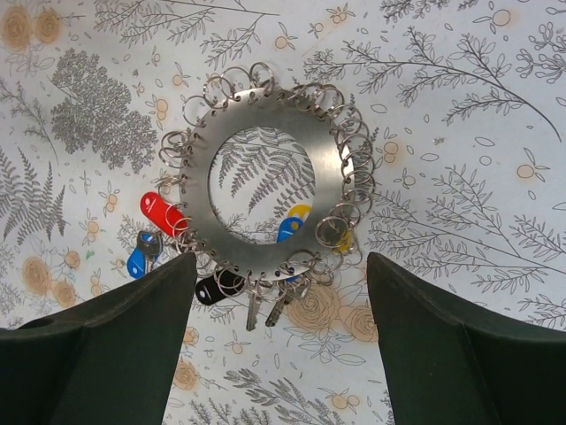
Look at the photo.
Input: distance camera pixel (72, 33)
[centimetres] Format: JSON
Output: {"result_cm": 30.0}
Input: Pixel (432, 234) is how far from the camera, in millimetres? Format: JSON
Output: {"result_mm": 225}
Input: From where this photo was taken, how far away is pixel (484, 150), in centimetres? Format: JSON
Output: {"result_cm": 20.9}
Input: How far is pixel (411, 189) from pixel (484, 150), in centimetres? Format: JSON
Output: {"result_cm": 4.7}
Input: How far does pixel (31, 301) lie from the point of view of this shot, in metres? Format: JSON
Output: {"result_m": 0.361}
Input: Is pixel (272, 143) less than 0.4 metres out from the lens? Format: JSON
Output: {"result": true}
